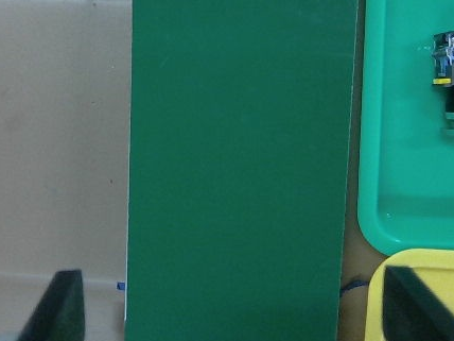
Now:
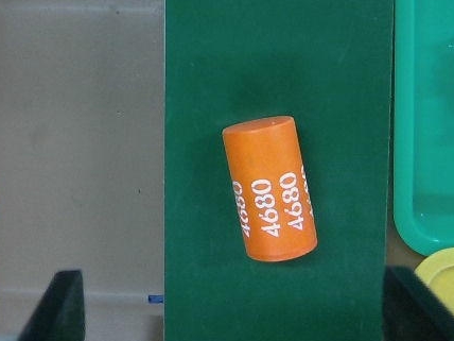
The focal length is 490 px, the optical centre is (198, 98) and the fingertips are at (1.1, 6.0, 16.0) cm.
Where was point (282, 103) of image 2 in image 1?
[245, 103]
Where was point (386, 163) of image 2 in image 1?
[345, 165]
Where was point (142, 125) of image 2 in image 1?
[116, 118]
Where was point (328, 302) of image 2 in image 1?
[285, 297]
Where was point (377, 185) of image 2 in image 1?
[335, 185]
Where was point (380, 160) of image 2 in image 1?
[339, 161]
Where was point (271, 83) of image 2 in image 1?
[234, 83]
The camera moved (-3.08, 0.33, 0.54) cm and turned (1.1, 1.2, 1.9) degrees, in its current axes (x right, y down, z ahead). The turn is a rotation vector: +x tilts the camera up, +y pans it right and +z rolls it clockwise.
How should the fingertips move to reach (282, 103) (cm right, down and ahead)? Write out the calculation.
Match in image 1: (245, 103)
Lens distortion: small
Corrected for the turn = (245, 103) rotated by (-1.1, -1.2, -1.9) degrees = (235, 111)
Parallax in x = 235 − 282 = -47 px
Pixels from centre = 235 − 198 = 37 px
Depth = (focal length × move right − pixels from centre × move ahead) ÷ parallax = (490 × (-3.08) − 37 × 0.54) ÷ (-47) = (-1509.2 − 19.98) ÷ (-47) = -1529.18 ÷ (-47) = 32.5 cm
Right of the camera = (x − centre x) × depth ÷ focal length = (282 − 198) × 32.5 ÷ 490 = 5.6 cm
Down from the camera = (y − centre y) × depth ÷ focal length = (103 − 98) × 32.5 ÷ 490 = 0.3 cm
From the fingertips = (right, down, depth) − fingertips = (5.6, 0.3, 32.5) − (1.1, 6.0, 16.0) = (4.5, -5.7, 16.5) cm
Between the fingers? no
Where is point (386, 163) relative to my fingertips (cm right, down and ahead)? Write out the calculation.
Match in image 1: (345, 165)
Lens distortion: small
Corrected for the turn = (345, 165) rotated by (-1.1, -1.2, -1.9) degrees = (337, 169)
Parallax in x = 337 − 386 = -49 px
Pixels from centre = 337 − 198 = 139 px
Depth = (focal length × move right − pixels from centre × move ahead) ÷ parallax = (490 × (-3.08) − 139 × 0.54) ÷ (-49) = (-1509.2 − 75.06) ÷ (-49) = -1584.26 ÷ (-49) = 32.3 cm
Right of the camera = (x − centre x) × depth ÷ focal length = (386 − 198) × 32.3 ÷ 490 = 12.4 cm
Down from the camera = (y − centre y) × depth ÷ focal length = (163 − 98) × 32.3 ÷ 490 = 4.3 cm
From the fingertips = (right, down, depth) − fingertips = (12.4, 4.3, 32.3) − (1.1, 6.0, 16.0) = (11.3, -1.7, 16.3) cm
Between the fingers? no
